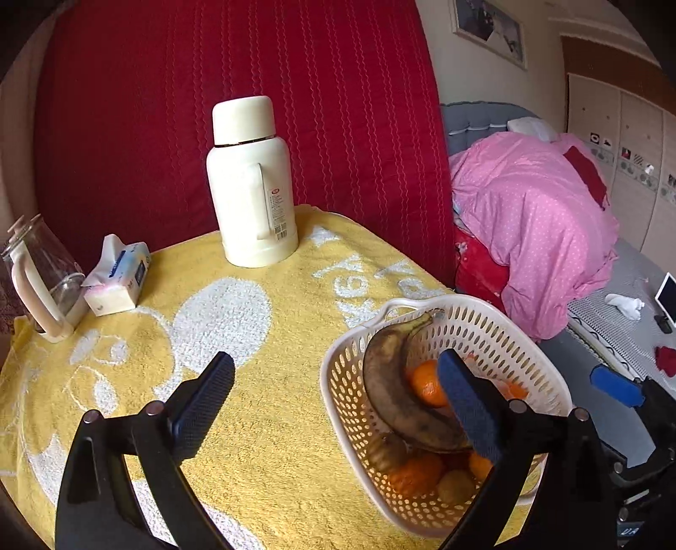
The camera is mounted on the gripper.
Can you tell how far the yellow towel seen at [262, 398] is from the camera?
Approximately 21.4 cm.

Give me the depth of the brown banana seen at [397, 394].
It's 15.7 cm away.

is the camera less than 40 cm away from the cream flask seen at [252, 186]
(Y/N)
Y

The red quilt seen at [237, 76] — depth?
It's 63.2 cm away.

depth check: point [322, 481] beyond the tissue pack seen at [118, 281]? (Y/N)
N

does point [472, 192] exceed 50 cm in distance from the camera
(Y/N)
Y

